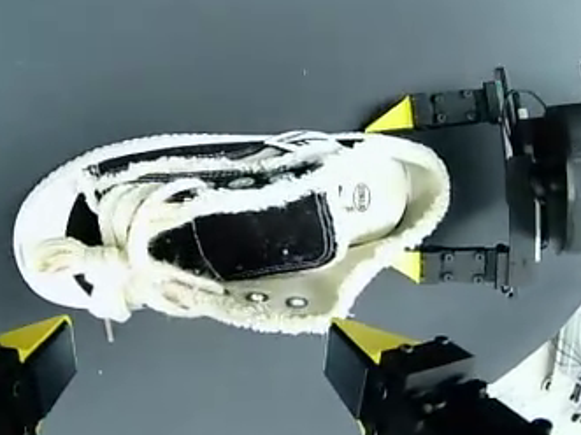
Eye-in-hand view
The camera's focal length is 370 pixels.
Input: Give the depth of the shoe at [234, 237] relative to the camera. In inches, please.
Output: 6.3 in
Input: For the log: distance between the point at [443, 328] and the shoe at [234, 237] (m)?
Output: 0.221 m
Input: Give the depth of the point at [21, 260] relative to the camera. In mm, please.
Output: 171 mm
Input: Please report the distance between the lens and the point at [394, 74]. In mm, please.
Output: 253 mm
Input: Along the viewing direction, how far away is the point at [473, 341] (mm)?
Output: 300 mm
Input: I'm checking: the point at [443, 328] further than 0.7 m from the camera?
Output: No
